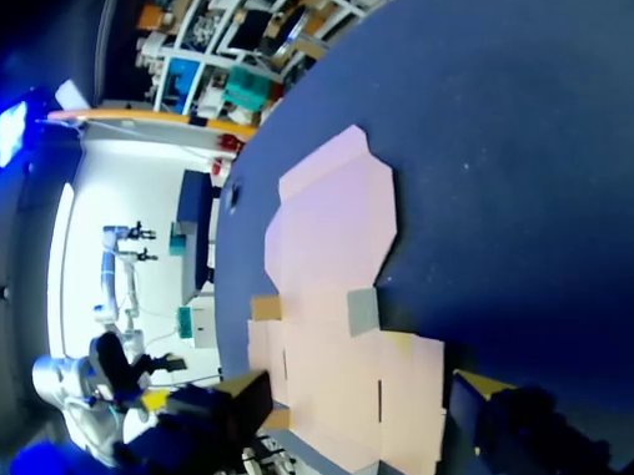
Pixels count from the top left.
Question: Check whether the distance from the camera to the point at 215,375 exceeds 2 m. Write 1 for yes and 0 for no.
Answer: 1

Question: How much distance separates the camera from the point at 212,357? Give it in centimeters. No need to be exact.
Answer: Approximately 269 cm.

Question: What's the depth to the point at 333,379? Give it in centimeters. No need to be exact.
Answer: Approximately 26 cm.

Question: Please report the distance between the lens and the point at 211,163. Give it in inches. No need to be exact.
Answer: Approximately 133 in.

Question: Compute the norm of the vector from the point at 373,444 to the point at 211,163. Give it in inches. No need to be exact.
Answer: Approximately 148 in.

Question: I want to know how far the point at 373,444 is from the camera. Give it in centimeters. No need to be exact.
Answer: Approximately 20 cm.

